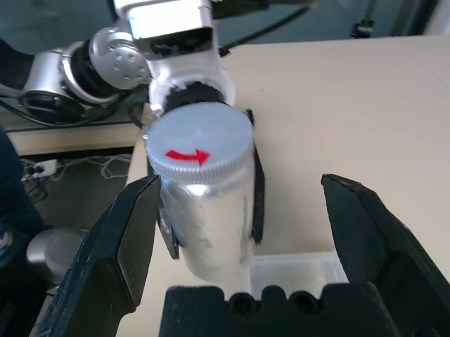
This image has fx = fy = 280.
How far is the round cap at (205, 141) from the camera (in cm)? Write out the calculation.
Real span: about 5.2 cm
Edges: (148, 155), (251, 130)
Apparent span = sqrt((251 - 148)^2 + (155 - 130)^2) = 106 px
Depth = focal length * real span / apparent span = 280 * 5.2 / 106 = 13.7 cm
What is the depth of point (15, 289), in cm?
39.5
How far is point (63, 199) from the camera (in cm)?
128.3
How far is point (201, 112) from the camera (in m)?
0.150
